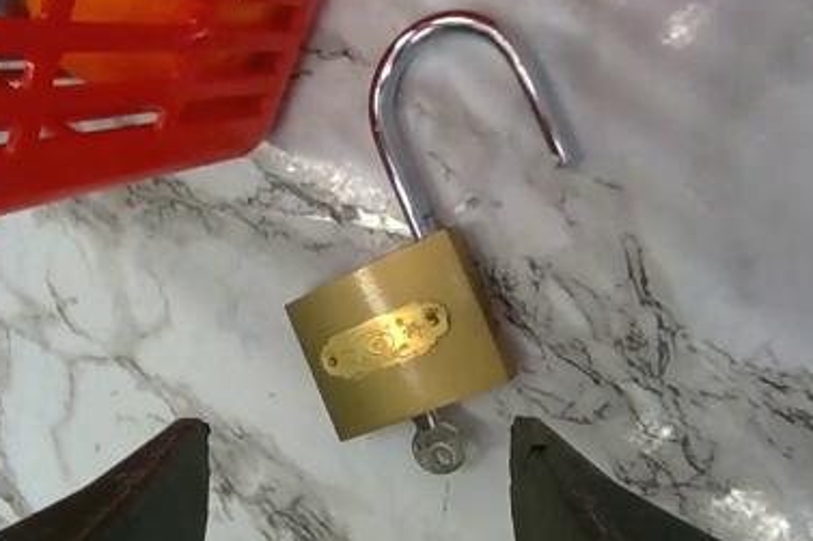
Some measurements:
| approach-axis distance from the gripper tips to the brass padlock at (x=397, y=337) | 87 millimeters |
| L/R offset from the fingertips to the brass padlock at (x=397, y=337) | 9 millimeters right |
